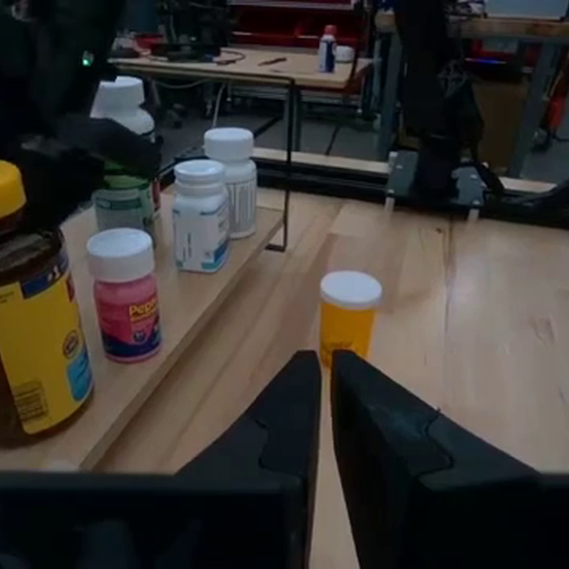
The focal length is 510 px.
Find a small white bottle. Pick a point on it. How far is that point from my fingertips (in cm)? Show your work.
Where the fingertips would meet: at (332, 379), depth: about 11.0 cm
Small white bottle: at (226, 141), depth: about 44.0 cm
Ahead = object depth - fingertip depth = 44.0 - 11.0 = 33.0 cm
Right of the fingertips: about -6.0 cm
Down from the fingertips: about -14.6 cm
Distance = sqrt(ahead^2 + right^2 + down^2) = sqrt(33.0^2 + (-6.0)^2 + (-14.6)^2) = 36.6 cm
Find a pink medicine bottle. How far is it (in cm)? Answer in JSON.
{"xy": [120, 258], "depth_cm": 28.8}
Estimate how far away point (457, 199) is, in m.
0.660
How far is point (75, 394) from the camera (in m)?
0.276
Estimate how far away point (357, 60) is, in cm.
196.6
